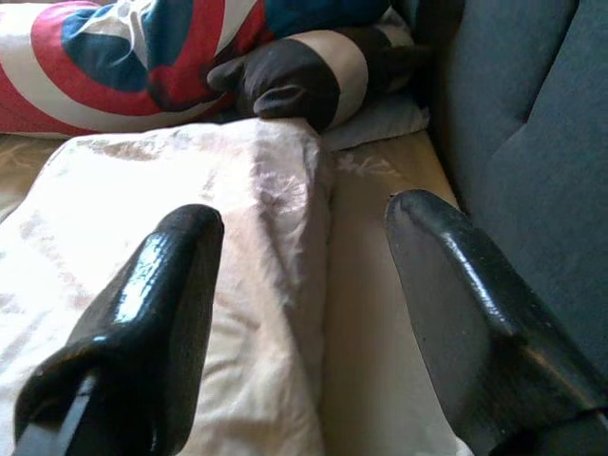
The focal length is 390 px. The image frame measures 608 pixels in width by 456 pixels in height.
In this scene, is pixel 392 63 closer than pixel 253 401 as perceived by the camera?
No

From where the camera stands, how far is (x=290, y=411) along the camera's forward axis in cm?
23.2

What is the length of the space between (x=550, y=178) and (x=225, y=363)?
11.28 inches

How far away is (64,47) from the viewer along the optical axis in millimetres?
543

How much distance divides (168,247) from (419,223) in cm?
5.1

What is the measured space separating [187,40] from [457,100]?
38.7 centimetres

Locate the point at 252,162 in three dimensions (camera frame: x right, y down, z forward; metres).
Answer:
(-0.054, -0.065, 0.398)

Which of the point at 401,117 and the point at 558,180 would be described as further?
the point at 401,117

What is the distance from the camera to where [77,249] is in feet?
1.182

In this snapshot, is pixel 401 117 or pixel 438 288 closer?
pixel 438 288

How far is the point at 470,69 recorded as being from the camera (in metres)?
0.456

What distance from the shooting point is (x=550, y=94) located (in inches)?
11.97

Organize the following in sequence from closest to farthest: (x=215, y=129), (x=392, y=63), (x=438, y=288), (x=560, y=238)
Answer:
(x=438, y=288) < (x=560, y=238) < (x=215, y=129) < (x=392, y=63)

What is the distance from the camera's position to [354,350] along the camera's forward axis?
0.385m

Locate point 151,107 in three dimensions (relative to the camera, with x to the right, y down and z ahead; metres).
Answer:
(-0.234, -0.180, 0.584)

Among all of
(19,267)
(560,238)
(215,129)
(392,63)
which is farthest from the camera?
(392,63)

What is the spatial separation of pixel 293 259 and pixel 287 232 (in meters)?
0.033

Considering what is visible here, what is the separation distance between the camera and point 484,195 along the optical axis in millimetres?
424

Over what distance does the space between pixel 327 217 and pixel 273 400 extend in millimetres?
258

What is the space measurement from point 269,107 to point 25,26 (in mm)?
406

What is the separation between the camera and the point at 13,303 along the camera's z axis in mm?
320

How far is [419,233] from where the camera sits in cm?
8.1

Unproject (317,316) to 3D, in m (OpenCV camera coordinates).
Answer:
(0.013, 0.082, 0.338)
